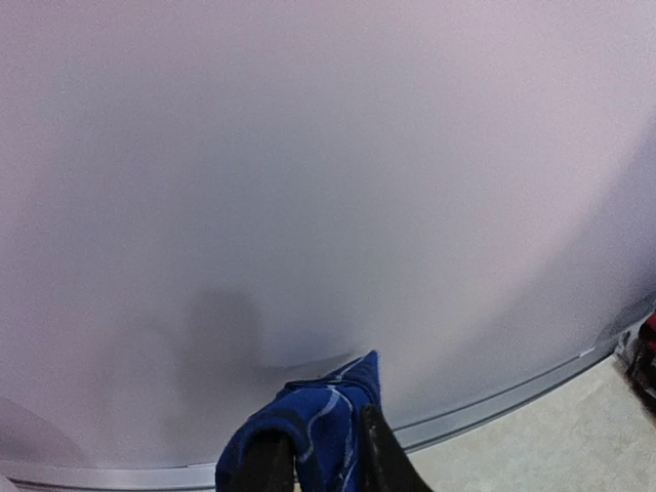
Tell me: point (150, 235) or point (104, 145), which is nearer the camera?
Point (104, 145)
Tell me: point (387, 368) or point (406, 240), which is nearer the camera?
Point (406, 240)
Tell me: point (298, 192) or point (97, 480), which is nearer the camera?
Point (298, 192)
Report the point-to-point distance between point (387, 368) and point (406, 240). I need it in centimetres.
About 10.8 centimeters
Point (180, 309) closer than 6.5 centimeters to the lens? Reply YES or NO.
NO
